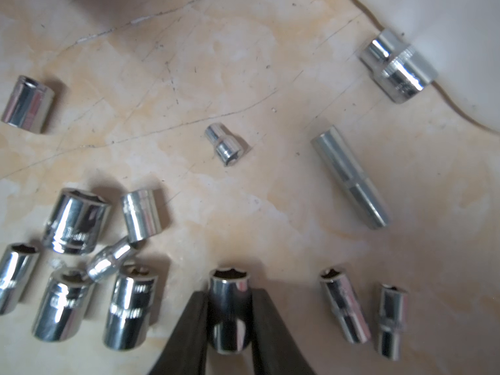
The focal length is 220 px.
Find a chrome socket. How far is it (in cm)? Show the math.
Position in the image: (136, 282)
Endpoints: (110, 303), (150, 311)
Apparent size = sqrt((150 - 110)**2 + (311 - 303)**2) = 41 px
Actual size ~ 1.6 cm
Distance = focal length * actual size / apparent size = 220 * 1.6 / 41 = 8.6 cm
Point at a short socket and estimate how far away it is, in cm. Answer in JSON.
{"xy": [15, 268], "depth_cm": 9.2}
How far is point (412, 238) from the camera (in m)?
0.103
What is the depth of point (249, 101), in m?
0.108
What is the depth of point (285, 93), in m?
0.109
